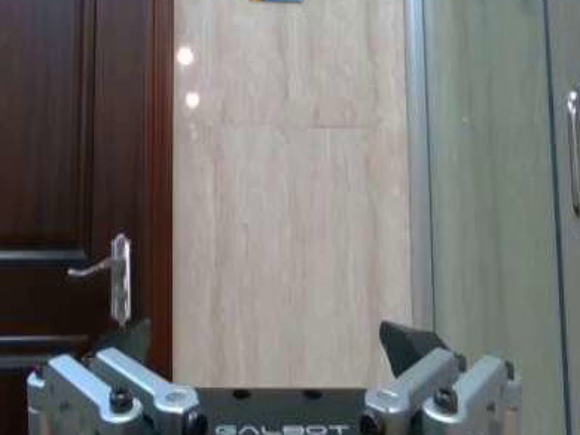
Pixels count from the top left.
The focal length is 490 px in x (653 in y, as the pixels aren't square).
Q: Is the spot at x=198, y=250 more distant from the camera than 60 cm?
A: Yes.
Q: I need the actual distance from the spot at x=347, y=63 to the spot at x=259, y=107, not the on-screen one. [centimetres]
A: I'd say 21.3 cm.
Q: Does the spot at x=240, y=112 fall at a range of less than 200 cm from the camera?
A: Yes.
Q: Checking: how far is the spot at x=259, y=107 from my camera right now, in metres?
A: 1.034 m.
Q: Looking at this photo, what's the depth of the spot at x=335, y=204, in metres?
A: The spot at x=335, y=204 sits about 1.056 m away.
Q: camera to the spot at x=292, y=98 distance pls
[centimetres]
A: The depth is 104.9 cm.
